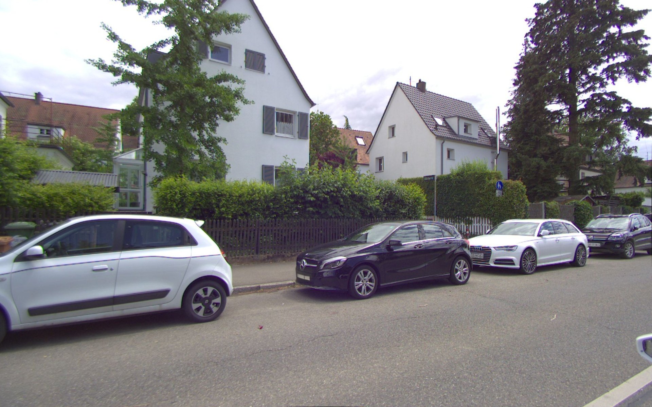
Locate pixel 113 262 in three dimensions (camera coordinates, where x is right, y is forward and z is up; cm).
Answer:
(-277, 430, -70)

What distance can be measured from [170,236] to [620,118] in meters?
31.7

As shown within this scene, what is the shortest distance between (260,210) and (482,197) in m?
10.9

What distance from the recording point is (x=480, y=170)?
15985mm

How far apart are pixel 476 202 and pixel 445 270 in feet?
32.0

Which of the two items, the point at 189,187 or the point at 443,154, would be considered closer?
the point at 189,187

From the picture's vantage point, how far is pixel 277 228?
9.94 m

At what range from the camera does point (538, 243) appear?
9416 millimetres

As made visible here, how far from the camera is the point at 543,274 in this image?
8356mm

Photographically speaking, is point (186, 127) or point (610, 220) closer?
point (186, 127)

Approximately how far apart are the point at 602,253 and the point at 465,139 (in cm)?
1484

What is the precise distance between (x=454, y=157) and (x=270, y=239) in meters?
20.6

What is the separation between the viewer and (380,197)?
40.8ft

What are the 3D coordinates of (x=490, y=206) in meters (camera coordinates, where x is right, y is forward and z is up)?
(7.49, 15.48, -0.02)

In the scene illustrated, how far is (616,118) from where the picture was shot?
26222 millimetres

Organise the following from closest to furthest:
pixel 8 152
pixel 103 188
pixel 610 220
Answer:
pixel 8 152 → pixel 103 188 → pixel 610 220

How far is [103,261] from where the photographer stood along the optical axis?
427 centimetres

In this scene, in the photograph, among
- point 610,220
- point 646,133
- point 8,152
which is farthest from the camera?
point 646,133

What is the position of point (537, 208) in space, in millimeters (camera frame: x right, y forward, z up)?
(11238, 17994, -153)

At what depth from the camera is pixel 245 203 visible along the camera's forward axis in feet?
32.6

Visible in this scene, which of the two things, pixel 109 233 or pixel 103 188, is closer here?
pixel 109 233

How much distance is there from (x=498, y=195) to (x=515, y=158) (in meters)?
18.2

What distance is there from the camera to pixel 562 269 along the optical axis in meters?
9.21
